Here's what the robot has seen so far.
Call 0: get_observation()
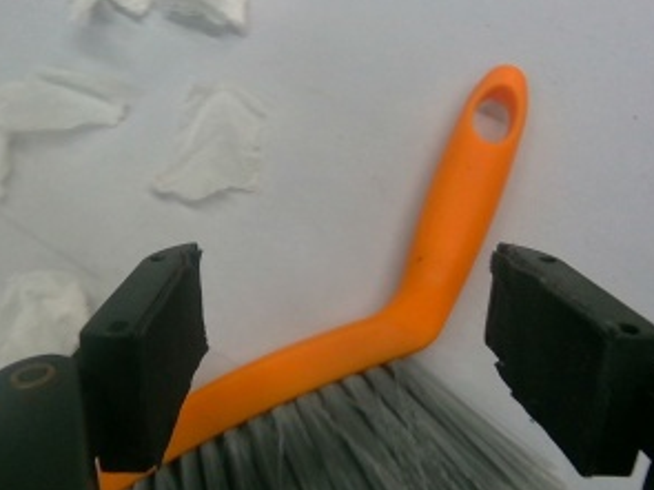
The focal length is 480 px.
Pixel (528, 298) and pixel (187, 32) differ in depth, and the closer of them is pixel (528, 298).
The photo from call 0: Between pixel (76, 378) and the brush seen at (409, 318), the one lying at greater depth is the brush seen at (409, 318).
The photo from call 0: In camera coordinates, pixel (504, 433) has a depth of 15.9 centimetres.
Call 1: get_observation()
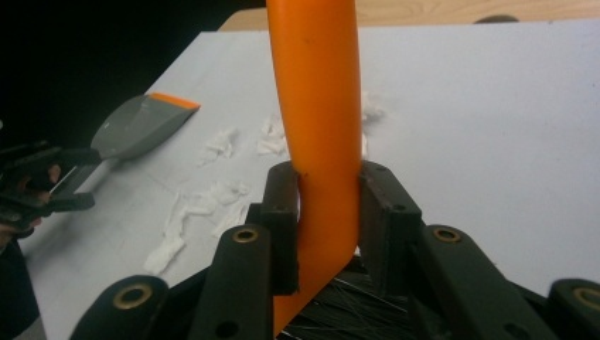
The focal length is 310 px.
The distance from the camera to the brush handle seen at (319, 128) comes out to 8.8 centimetres.
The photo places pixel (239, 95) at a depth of 43.2 centimetres.
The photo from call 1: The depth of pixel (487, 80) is 25.8 centimetres.
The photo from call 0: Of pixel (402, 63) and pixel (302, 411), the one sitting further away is pixel (402, 63).
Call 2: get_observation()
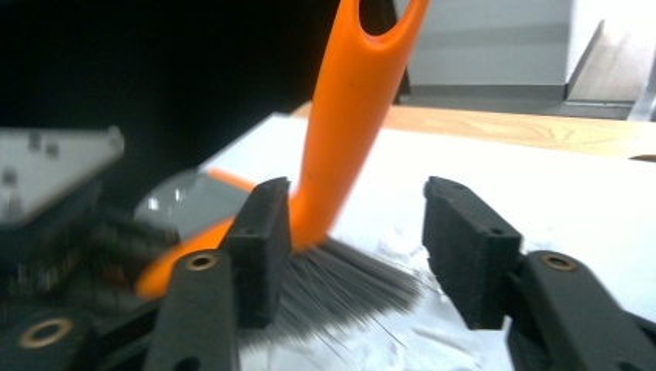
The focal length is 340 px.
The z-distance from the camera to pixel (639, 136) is 34.3 centimetres.
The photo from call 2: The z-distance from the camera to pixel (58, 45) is 76.4 centimetres.
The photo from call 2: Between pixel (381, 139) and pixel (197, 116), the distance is 74.6 centimetres.
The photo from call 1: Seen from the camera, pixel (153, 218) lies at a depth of 36.6 centimetres.
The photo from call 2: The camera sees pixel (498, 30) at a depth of 157.4 centimetres.
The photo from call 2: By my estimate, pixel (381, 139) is 46.0 centimetres from the camera.
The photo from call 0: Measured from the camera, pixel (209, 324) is 17.3 centimetres away.
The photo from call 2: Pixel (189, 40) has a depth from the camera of 96.6 centimetres.
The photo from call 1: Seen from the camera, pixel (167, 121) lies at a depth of 45.4 centimetres.
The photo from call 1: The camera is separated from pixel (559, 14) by 28.4 centimetres.
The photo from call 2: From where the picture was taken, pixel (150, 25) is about 88.9 centimetres away.
